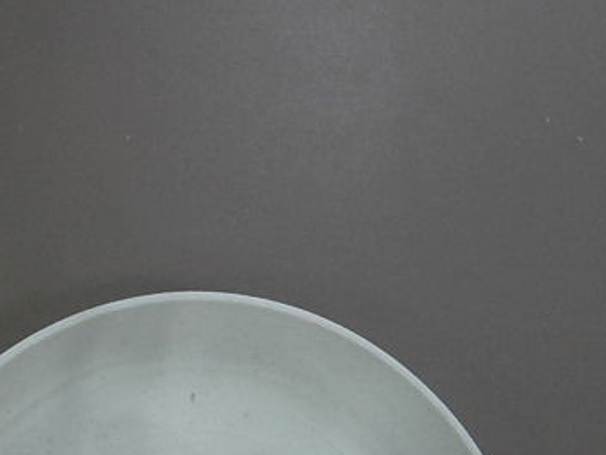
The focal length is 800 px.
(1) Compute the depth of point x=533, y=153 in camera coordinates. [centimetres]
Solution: ~32.7 centimetres.
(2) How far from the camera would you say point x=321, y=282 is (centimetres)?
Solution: ~28.6 centimetres.
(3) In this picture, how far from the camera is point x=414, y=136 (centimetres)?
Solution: ~31.6 centimetres.
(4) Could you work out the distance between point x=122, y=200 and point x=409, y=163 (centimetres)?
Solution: ~10.9 centimetres.
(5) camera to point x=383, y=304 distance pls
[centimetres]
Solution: ~28.9 centimetres.
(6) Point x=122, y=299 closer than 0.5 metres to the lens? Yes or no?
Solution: Yes.
